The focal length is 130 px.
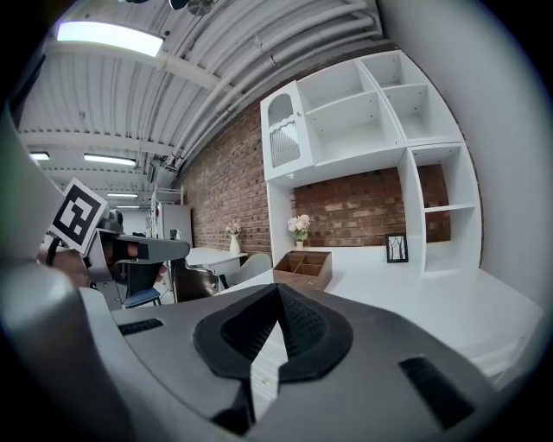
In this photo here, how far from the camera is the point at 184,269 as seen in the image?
0.169m

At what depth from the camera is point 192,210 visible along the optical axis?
232.6cm

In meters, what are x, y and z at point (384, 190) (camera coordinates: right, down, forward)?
(0.635, -0.174, 0.634)

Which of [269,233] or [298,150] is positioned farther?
[269,233]

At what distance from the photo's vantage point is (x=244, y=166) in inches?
53.18

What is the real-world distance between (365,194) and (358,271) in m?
0.460

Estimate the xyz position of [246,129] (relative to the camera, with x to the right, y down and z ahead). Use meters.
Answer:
(-0.364, -1.080, 1.349)

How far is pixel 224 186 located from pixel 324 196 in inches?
50.50

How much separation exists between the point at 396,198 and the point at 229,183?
1611mm

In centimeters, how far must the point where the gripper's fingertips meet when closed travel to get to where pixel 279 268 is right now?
45.0

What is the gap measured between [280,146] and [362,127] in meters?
0.540

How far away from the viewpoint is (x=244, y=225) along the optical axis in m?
1.358

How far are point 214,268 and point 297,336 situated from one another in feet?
3.734

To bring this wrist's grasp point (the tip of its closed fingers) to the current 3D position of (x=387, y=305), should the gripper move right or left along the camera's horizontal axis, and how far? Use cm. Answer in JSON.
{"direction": "right", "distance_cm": 32.2}

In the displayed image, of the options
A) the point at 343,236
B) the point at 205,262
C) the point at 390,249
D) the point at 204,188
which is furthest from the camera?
the point at 204,188

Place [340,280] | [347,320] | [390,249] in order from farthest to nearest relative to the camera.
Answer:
[390,249] > [340,280] > [347,320]

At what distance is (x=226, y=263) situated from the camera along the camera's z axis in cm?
111.2

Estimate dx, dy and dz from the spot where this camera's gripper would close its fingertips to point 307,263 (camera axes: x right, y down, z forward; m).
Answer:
(0.131, 0.131, 0.415)

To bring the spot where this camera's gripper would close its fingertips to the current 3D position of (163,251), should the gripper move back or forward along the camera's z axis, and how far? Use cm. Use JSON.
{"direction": "forward", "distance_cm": 3.4}

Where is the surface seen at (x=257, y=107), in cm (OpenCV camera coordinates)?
(-23.9, -132.9, 125.3)

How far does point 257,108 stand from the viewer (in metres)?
1.244

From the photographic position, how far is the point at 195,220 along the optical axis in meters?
2.222

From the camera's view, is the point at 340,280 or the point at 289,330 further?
the point at 340,280

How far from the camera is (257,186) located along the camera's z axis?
124.5 cm

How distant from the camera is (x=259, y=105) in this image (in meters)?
1.231

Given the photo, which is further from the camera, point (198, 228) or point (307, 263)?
point (198, 228)

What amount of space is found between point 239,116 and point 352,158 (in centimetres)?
168.2
